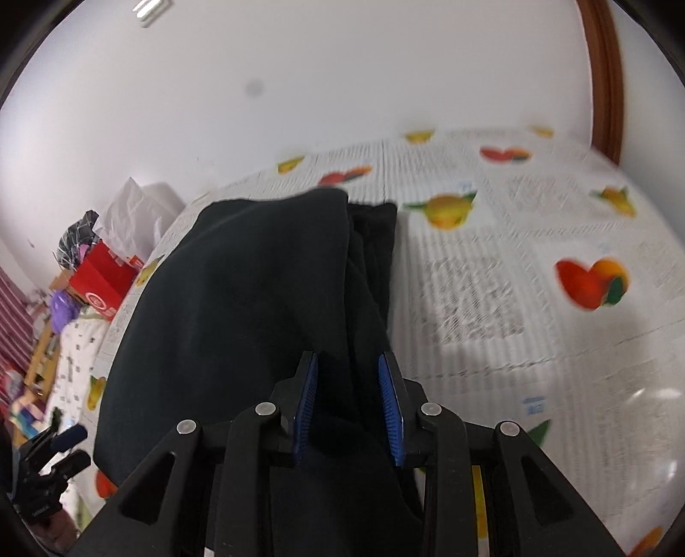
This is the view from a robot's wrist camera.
Farther one, the spot at pixel (332, 384) or the spot at pixel (568, 255)?

The spot at pixel (568, 255).

Which is further off, the spot at pixel (297, 108) or the spot at pixel (187, 207)?

The spot at pixel (187, 207).

For this image, is the spot at pixel (539, 405) less than 0.2 m away from the camera?

Yes.

